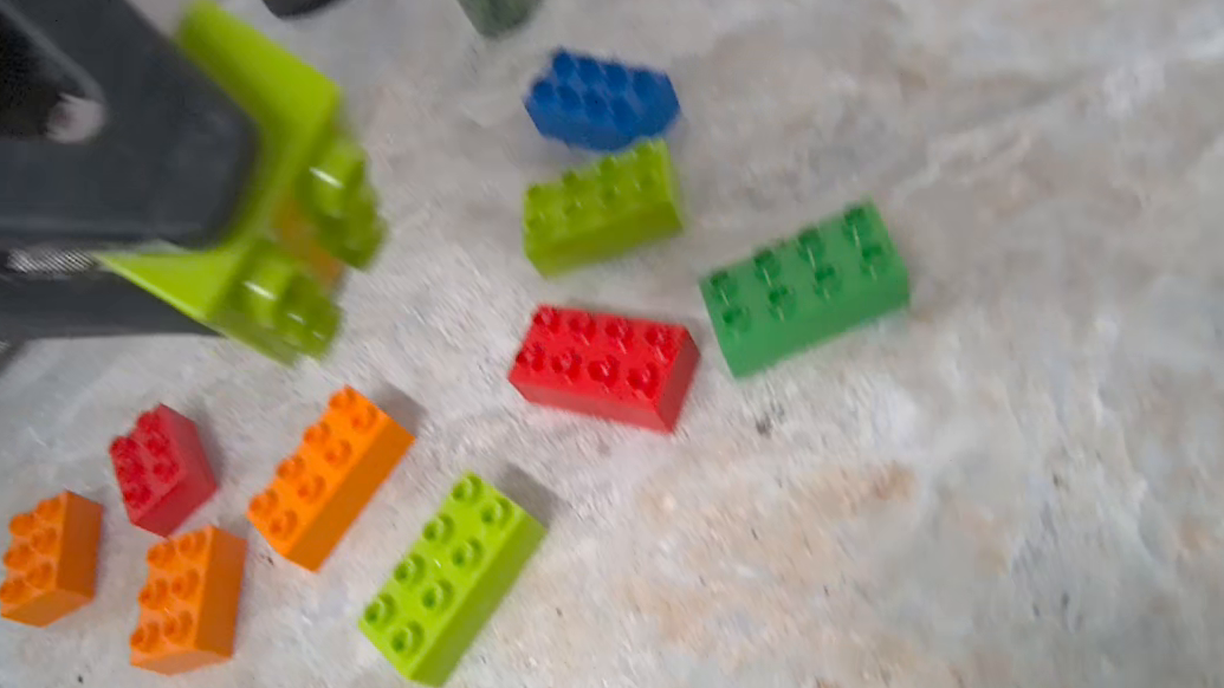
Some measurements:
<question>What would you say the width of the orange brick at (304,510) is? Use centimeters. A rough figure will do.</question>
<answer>3</answer>
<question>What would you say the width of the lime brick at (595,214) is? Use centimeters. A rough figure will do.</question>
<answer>4</answer>
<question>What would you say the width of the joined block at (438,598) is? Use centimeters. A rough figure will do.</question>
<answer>4</answer>
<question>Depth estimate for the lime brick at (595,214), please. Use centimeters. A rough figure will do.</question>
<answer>33</answer>
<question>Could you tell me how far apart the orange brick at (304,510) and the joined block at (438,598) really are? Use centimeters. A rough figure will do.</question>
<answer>8</answer>
